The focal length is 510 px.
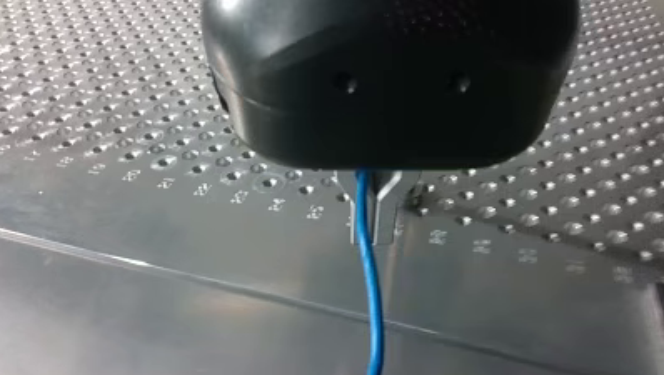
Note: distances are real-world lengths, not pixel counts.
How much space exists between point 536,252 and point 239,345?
0.137 m

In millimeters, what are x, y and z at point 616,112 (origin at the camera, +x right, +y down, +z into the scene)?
(182, -48, 326)

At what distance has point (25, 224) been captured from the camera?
23.8 centimetres

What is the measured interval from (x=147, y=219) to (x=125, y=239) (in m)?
0.015

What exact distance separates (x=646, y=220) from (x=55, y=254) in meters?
0.276

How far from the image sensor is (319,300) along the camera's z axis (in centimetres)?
20.6

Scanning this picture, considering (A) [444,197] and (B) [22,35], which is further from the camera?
(B) [22,35]

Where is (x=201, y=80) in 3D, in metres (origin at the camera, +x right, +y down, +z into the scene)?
(-0.089, -0.072, 0.348)

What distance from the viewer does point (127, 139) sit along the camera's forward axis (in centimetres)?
29.4

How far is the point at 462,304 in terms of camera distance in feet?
0.675

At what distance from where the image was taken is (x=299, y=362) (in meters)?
0.183

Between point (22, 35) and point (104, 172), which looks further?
point (22, 35)

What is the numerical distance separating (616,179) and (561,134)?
0.150 ft

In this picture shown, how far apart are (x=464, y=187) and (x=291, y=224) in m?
0.094

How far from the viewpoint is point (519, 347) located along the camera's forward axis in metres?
0.190

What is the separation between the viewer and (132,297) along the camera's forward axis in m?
0.206

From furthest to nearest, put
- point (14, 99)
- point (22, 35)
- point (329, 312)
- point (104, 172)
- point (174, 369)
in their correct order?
point (22, 35), point (14, 99), point (104, 172), point (329, 312), point (174, 369)

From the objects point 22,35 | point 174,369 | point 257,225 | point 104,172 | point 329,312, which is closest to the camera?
point 174,369

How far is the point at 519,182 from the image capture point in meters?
0.268

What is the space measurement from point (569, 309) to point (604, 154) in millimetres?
125

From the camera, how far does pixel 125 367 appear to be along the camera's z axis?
181mm

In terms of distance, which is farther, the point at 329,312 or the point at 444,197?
the point at 444,197

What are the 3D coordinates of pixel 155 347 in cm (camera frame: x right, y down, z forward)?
(-6.5, 6.0, 18.8)
